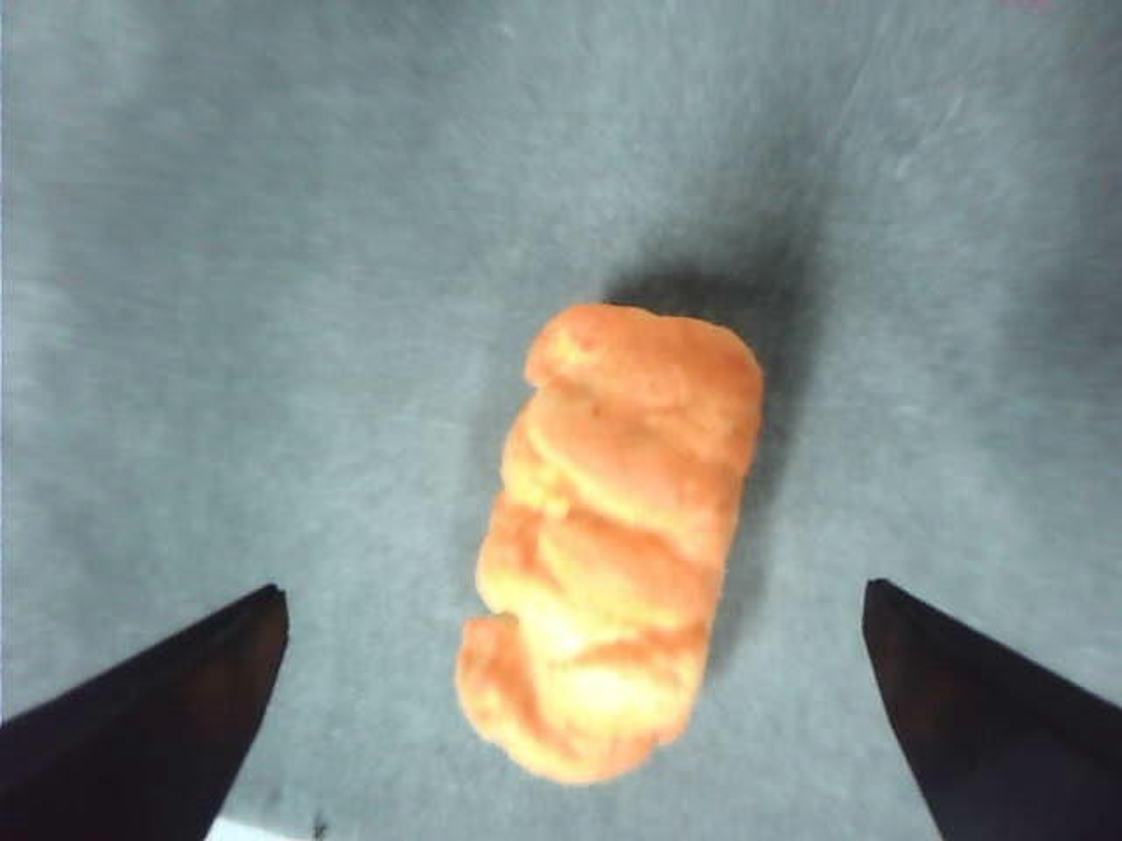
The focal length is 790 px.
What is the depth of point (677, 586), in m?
0.16
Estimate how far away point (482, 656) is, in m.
0.17
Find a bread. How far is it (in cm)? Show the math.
Position in the image: (612, 538)
Edge pixels: (553, 781), (660, 316)
Size in the image = sqrt((660 - 553)^2 + (781 - 316)^2) = 477 px
True size: about 9.9 cm
Depth = focal length * true size / size in the image = 790 * 9.9 / 477 = 16.4 cm
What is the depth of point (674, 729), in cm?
16.2
